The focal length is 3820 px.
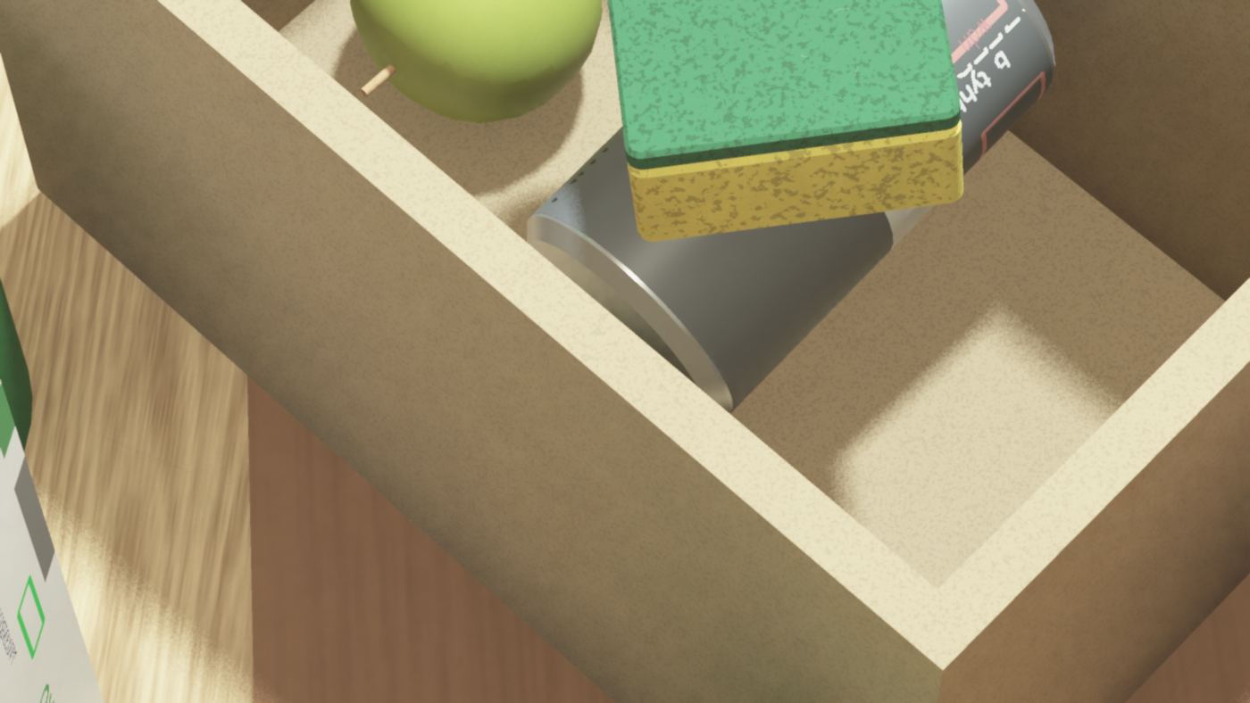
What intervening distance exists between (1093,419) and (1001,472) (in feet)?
0.092

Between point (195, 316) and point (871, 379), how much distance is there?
17.3 cm

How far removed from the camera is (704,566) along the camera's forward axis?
2.683ft

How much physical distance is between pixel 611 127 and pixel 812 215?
0.553 ft

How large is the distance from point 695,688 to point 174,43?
190 millimetres

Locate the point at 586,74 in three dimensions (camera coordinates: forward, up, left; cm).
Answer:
(101.4, 7.4, 1.0)

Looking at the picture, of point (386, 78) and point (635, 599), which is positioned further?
point (386, 78)

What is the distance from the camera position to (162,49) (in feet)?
2.781

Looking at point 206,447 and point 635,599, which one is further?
point 206,447

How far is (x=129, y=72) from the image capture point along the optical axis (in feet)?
2.878

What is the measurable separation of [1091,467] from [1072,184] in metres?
0.234

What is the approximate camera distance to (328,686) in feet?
3.074

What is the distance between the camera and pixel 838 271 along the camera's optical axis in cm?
89.0

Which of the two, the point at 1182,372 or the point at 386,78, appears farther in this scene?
the point at 386,78

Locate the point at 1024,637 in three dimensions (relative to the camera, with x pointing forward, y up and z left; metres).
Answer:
(0.795, -0.060, -0.083)

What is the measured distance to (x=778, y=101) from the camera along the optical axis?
0.829m

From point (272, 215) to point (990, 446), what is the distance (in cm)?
20.3

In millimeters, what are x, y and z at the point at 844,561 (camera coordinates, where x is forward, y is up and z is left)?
(766, -42, -44)

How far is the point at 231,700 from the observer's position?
3.077 feet

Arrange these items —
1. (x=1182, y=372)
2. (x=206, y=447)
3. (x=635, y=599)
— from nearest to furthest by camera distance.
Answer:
(x=1182, y=372) < (x=635, y=599) < (x=206, y=447)

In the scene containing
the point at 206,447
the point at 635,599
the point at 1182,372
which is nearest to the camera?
the point at 1182,372

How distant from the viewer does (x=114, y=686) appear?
940mm

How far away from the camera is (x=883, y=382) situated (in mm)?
972
